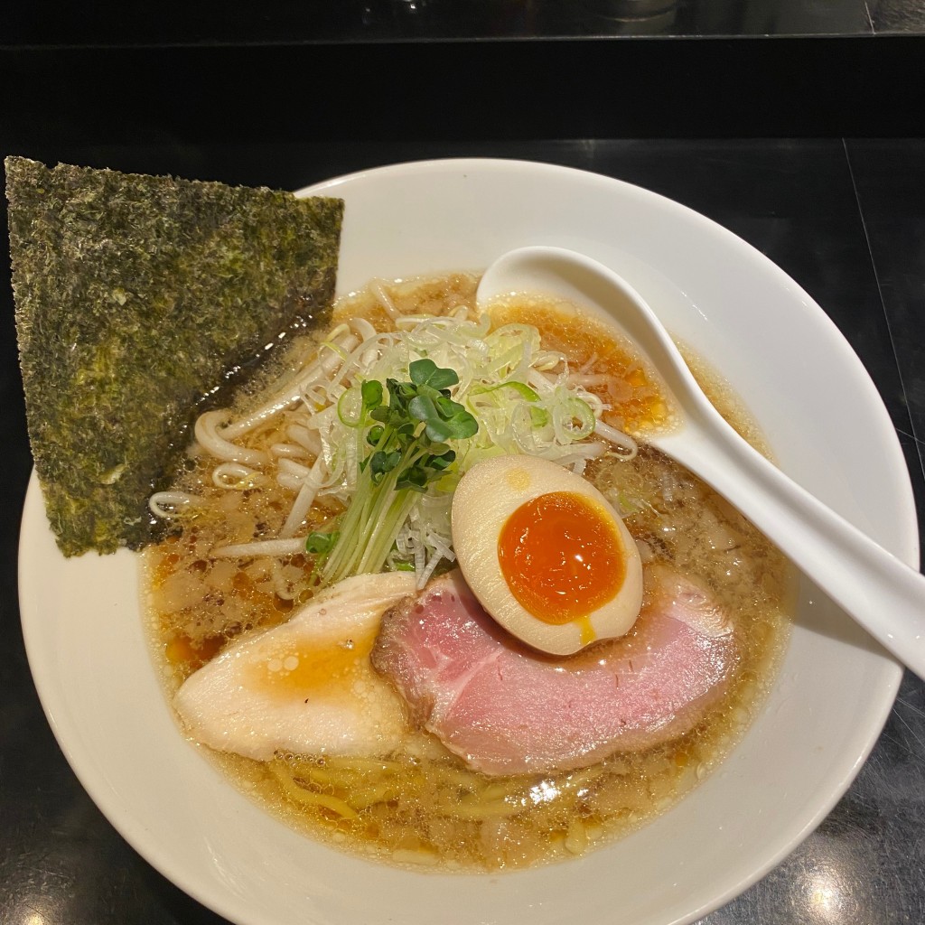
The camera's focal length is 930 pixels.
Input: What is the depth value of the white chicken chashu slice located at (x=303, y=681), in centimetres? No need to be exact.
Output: 23 cm.
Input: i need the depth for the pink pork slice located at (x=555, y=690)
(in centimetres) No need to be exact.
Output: 23 cm.
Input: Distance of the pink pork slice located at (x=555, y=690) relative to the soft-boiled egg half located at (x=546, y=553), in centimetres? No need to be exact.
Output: 3 cm.
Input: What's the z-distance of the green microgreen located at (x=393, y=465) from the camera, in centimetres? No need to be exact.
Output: 23 cm.
